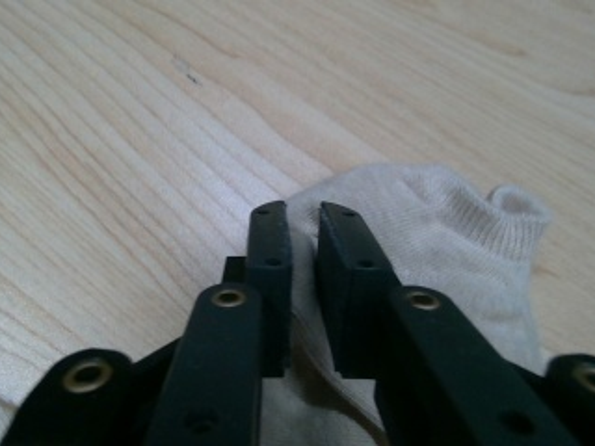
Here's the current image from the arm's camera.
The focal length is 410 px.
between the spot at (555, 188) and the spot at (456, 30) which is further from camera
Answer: That would be the spot at (456, 30).
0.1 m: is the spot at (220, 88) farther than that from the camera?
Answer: yes
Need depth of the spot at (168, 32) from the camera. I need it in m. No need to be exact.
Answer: About 0.16 m from the camera.
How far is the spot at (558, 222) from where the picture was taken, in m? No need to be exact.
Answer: Depth: 0.14 m.
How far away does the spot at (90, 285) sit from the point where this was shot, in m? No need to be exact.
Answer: Somewhere near 0.11 m.
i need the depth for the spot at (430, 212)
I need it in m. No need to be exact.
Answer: That's 0.11 m.
